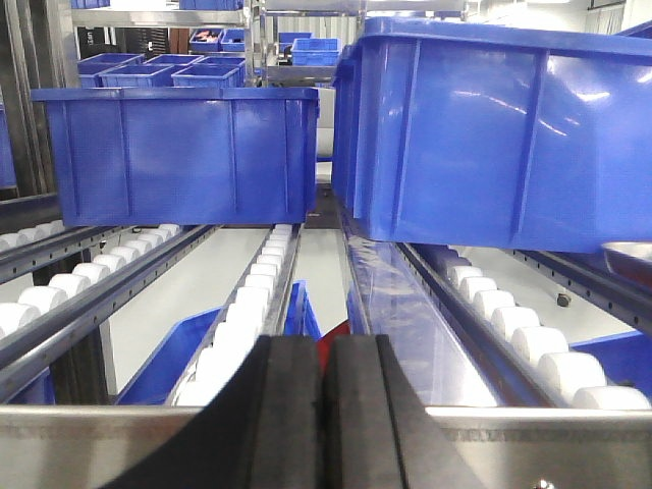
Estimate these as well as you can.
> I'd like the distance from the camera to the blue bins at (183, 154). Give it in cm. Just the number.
61.5
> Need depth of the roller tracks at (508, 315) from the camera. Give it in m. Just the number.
0.318
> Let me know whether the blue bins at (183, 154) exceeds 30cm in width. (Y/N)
N
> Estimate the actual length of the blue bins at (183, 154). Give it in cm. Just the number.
32.0
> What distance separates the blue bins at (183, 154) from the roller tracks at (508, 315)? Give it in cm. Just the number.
43.1
